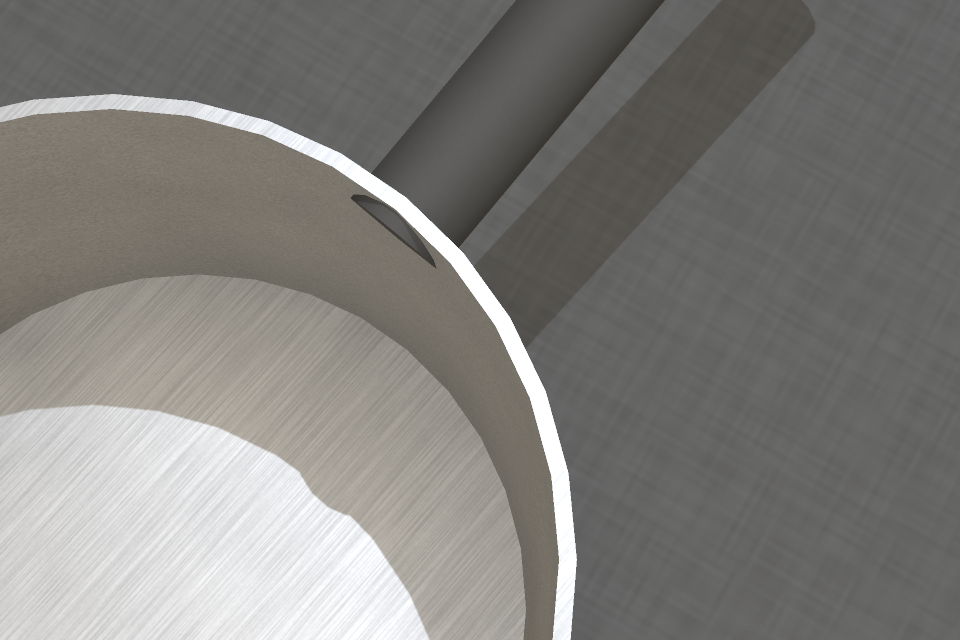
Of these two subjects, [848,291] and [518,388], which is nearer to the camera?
[518,388]

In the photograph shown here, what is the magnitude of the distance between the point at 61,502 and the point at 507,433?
11.2 centimetres

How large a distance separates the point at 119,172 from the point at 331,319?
74mm

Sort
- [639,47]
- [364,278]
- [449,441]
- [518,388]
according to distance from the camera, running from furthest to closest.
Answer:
[639,47], [449,441], [364,278], [518,388]

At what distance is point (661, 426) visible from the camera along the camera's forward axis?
355 mm

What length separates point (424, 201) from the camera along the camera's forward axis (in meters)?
0.270

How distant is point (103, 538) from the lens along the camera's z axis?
34.3cm

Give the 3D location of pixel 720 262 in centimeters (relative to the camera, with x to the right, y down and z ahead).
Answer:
(5.9, -1.4, 36.7)

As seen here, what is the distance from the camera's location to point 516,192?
0.372m

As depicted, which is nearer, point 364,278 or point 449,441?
point 364,278

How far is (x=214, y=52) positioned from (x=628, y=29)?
143 mm

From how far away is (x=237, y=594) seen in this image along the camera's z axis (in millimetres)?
340

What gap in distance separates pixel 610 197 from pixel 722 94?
4.1cm

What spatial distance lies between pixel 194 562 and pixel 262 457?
2.9cm

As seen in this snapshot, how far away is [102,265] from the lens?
347 millimetres

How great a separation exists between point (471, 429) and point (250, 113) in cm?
10.0

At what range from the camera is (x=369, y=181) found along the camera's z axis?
27.1 cm

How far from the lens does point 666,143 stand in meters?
0.376

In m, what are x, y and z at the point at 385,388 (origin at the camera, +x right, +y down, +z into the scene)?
(-0.022, 0.016, 0.353)

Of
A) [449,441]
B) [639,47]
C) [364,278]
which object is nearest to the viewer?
[364,278]

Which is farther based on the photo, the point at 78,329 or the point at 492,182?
the point at 78,329

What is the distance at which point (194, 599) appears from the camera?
0.339 metres

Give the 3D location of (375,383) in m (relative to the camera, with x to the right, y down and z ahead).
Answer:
(-0.025, 0.015, 0.354)
